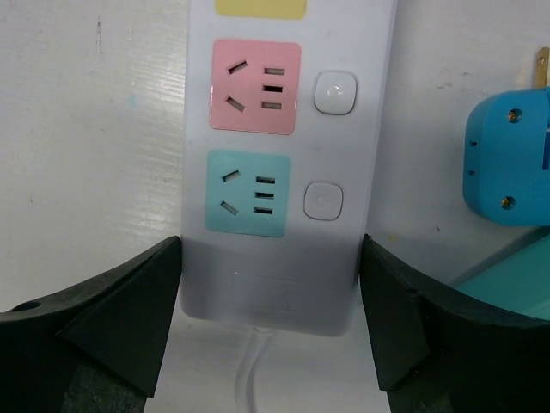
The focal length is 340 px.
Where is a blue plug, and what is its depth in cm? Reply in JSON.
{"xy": [507, 158], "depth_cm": 13.7}
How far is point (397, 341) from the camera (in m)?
0.096
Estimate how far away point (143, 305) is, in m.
0.105
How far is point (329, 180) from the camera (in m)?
0.128
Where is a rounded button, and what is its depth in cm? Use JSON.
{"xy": [323, 201], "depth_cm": 13.0}
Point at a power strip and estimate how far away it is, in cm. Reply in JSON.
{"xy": [285, 77], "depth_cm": 12.2}
